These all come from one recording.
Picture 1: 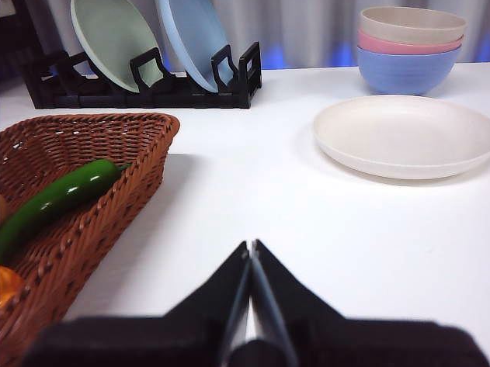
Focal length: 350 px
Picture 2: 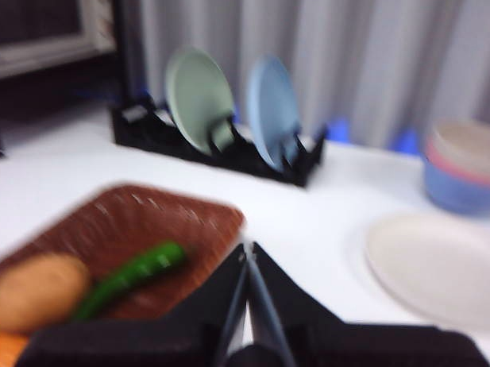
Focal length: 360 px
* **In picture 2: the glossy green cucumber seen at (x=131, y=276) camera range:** 37 cm
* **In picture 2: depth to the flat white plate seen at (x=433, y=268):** 45 cm
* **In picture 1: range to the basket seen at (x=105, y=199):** 26 cm
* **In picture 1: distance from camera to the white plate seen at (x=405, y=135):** 43 cm
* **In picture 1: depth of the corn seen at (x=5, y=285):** 23 cm
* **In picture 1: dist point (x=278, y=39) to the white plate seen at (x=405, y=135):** 41 cm
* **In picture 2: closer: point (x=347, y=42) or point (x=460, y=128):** point (x=460, y=128)
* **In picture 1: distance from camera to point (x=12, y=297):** 19 cm
